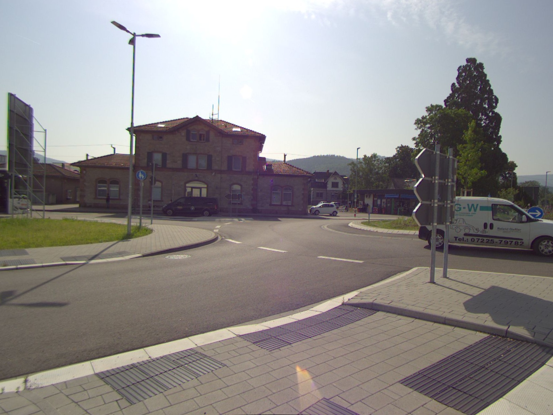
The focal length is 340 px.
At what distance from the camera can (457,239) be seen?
39.6 ft

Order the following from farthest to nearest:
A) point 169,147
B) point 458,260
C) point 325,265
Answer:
point 169,147 > point 458,260 > point 325,265

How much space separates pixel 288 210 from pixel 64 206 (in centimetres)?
2320

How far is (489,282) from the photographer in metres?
6.01

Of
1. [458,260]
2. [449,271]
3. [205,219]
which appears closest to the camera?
[449,271]

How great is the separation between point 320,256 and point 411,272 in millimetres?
3424

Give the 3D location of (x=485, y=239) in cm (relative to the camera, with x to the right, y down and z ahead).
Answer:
(709, 105, 1156)

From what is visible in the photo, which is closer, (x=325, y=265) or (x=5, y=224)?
(x=325, y=265)

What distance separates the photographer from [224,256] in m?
9.60

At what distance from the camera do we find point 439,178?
22.7ft

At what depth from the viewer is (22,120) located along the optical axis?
1637 centimetres

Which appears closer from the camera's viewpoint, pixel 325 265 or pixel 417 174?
pixel 417 174

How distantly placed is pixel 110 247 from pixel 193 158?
29508 millimetres

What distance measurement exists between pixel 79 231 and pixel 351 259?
1025 centimetres

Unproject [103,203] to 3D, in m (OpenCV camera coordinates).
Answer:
(-19.52, -0.42, 38.35)

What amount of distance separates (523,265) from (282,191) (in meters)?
32.5

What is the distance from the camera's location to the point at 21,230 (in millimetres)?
12213

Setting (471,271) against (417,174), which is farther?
(471,271)

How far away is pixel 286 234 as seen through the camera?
52.5ft

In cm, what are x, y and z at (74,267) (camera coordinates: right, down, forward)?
(-473, 134, 795)

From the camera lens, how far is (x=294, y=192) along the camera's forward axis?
40387mm

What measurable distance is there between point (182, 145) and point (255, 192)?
9.70 meters

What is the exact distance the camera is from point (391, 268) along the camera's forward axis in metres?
7.95
